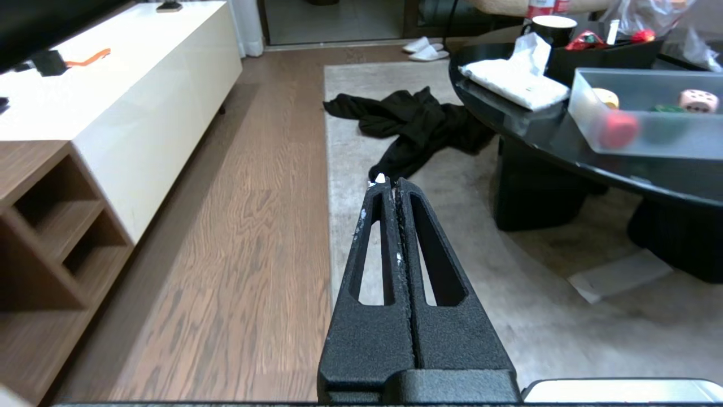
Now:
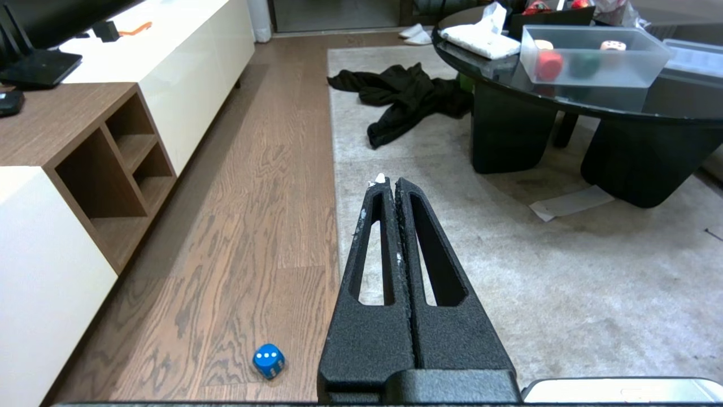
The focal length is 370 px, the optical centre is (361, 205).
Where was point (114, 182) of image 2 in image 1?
[37, 275]
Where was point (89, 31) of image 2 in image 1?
[29, 62]
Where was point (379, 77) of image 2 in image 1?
[382, 105]
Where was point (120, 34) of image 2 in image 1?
[67, 65]
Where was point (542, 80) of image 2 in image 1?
[607, 149]
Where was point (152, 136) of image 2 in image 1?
[96, 203]
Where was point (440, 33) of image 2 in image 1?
[461, 69]
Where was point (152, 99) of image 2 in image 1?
[95, 157]
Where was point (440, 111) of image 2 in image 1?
[452, 145]
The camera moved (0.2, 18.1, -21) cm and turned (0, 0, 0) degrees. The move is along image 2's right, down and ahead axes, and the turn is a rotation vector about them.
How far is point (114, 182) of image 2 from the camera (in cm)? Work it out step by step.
In image 1: (37, 275)
Lens distortion: small
Corrected for the turn = (37, 275) rotated by (0, 0, 0) degrees = (37, 275)
Disparity in y = 275 − 182 = 93 px
Pixels from centre = 275 − 205 = 70 px
Depth = (focal length × move down − pixels from centre × move ahead) / disparity = (370 × 18.1 − 70 × (-21)) / 93 = (6697 − (-1470)) / 93 = 8167 / 93 = 87.8 cm
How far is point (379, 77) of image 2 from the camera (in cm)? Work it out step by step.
In image 1: (382, 105)
Lens distortion: small
Corrected for the turn = (382, 105) rotated by (0, 0, 0) degrees = (382, 105)
Disparity in y = 105 − 77 = 28 px
Pixels from centre = 105 − 205 = -100 px
Depth = (focal length × move down − pixels from centre × move ahead) / disparity = (370 × 18.1 − (-100) × (-21)) / 28 = (6697 − 2100) / 28 = 4597 / 28 = 164.2 cm
